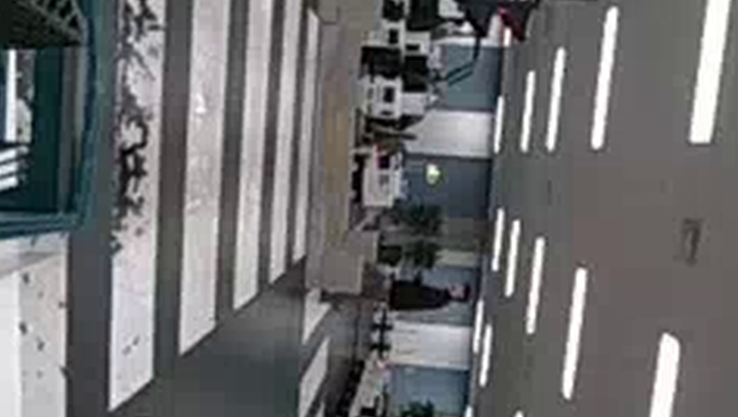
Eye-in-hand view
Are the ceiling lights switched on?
Yes, the ceiling lights are on.

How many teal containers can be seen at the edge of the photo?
There is one teal container.

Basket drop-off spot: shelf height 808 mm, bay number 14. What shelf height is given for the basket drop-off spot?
The shelf height given is 808 mm.

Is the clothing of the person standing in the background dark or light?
The person's clothing is dark.

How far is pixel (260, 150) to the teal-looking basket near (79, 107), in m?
4.14

